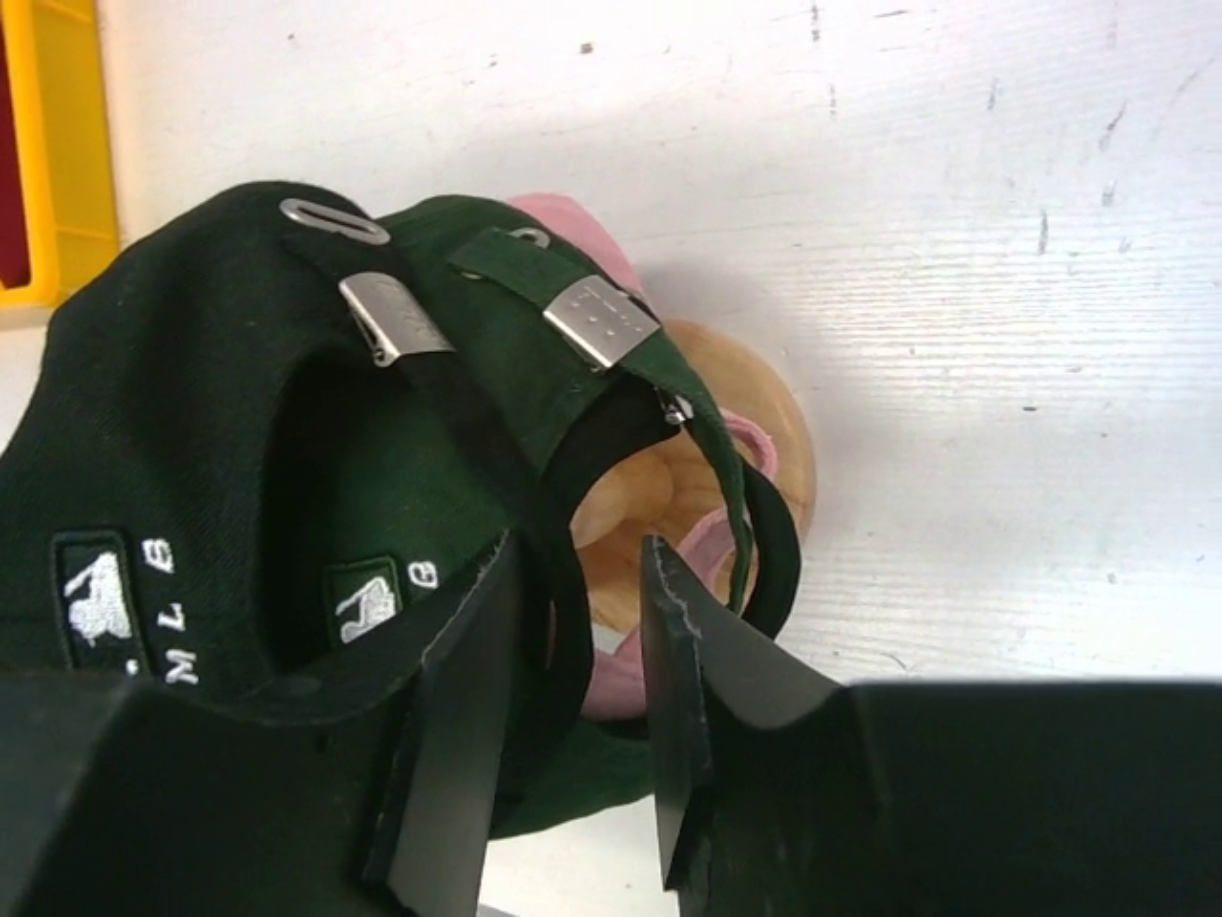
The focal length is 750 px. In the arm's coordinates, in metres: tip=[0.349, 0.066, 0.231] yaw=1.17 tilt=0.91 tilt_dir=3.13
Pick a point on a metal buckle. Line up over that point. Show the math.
Metal buckle: pixel (600, 319)
Going straight down, the gripper lands at: (579, 553)
Error right in the image ≈ -0.005 m (as if seen from straight overhead; perspective puts the point's pixel right of the landing spot)
Error up in the image ≈ 0.049 m
Image right, in the arm's axes = (cos(yaw), sin(yaw)) = (cos(1.17), sin(1.17)) = (0.390, 0.921)
Image up, in the arm's axes = (-sin(yaw), cos(yaw)) = (-0.921, 0.390)
Move = error right * image right + error up * image up = -0.005 * (0.390, 0.921) + 0.049 * (-0.921, 0.390) = (-0.047, 0.015) m
New position = tip + move = (0.349, 0.066) + (-0.047, 0.015) = (0.302, 0.081) m
Distance to move = sqrt((-0.047)^2 + 0.015^2) = 0.049 m
Lined up to begin with (within 0.02 m)? 0.049 >= 0.02, so no
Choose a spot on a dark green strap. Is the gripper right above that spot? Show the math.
Dark green strap: pixel (531, 272)
Going straight down, the gripper lands at: (579, 553)
Error right in the image ≈ -0.021 m
Error up in the image ≈ 0.060 m
Image right, in the arm's axes = (cos(yaw), sin(yaw)) = (cos(1.17), sin(1.17)) = (0.390, 0.921)
Image up, in the arm's axes = (-sin(yaw), cos(yaw)) = (-0.921, 0.390)
Move = error right * image right + error up * image up = -0.021 * (0.390, 0.921) + 0.060 * (-0.921, 0.390) = (-0.063, 0.004) m
New position = tip + move = (0.349, 0.066) + (-0.063, 0.004) = (0.286, 0.070) m
Distance to move = sqrt((-0.063)^2 + 0.004^2) = 0.063 m
Lined up (within 0.02 m)? 0.063 >= 0.02, so no
